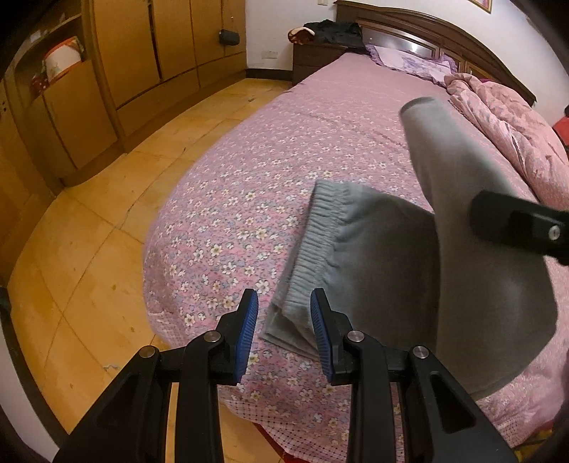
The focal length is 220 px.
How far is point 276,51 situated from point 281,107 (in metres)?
1.911

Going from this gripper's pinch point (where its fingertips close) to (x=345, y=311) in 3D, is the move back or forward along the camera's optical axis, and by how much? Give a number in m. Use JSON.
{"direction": "forward", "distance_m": 0.027}

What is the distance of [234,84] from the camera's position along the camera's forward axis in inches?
67.34

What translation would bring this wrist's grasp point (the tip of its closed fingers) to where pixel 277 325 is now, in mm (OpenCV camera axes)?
(-5, 30, 24)

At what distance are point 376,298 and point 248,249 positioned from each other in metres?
0.117

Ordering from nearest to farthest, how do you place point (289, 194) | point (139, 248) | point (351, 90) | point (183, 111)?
point (289, 194) → point (351, 90) → point (139, 248) → point (183, 111)

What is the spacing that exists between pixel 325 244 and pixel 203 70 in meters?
1.847

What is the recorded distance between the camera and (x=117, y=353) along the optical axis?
1.593 ft

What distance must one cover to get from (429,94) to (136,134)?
1664mm

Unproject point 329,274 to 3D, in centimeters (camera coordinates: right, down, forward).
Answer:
(3.6, 2.7, 16.9)

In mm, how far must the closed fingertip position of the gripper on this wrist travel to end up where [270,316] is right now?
39

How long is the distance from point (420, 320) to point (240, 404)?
16.4 cm

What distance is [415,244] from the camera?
173mm

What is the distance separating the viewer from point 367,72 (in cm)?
72.3

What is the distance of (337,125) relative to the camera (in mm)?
329

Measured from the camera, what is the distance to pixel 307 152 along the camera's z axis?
10.83 inches

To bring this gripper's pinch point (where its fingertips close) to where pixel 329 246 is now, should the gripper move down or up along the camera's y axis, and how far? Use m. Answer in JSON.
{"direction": "up", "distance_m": 0.029}

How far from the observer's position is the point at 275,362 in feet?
0.496

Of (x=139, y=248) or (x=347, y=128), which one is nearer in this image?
(x=347, y=128)

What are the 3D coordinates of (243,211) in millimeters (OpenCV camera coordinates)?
(-41, -28, 214)

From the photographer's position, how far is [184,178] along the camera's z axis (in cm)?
26.4

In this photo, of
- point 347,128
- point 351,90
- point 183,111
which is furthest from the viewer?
point 183,111

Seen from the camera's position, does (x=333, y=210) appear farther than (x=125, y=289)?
No

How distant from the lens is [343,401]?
0.434ft

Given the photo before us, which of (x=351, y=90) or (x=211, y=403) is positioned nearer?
(x=211, y=403)

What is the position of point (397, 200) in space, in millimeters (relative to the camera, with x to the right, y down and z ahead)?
(107, -37, 185)
